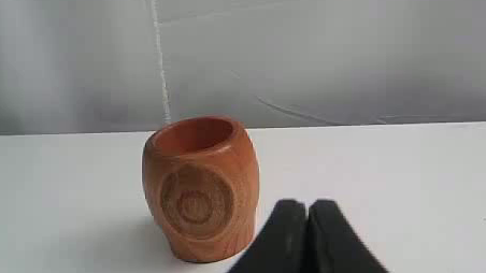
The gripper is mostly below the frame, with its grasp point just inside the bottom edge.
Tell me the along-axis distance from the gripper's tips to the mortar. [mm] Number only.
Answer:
301
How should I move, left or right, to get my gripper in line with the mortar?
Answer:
left
